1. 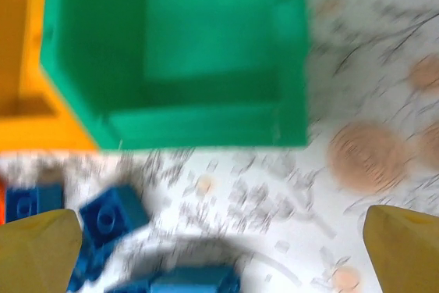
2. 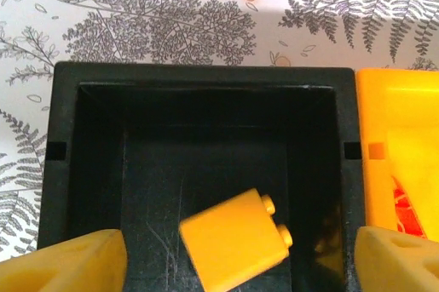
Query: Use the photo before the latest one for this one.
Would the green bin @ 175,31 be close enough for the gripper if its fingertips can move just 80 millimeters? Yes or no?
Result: No.
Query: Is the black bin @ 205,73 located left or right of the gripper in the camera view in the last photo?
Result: left
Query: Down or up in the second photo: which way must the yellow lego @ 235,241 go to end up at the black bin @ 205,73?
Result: up
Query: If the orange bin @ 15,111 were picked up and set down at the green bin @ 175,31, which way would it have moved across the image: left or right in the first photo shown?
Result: right
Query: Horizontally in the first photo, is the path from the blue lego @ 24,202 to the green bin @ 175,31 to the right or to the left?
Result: right
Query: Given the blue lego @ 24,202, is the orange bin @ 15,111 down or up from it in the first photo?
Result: up
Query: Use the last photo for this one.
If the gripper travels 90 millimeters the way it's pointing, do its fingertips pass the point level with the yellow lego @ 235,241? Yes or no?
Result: Yes.
